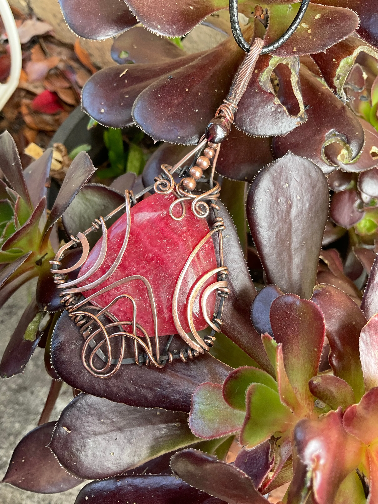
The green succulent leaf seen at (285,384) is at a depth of 126 mm.
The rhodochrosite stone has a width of 35 mm.
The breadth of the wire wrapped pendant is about 41 mm.
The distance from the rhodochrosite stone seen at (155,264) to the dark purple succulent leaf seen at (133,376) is 31 mm.
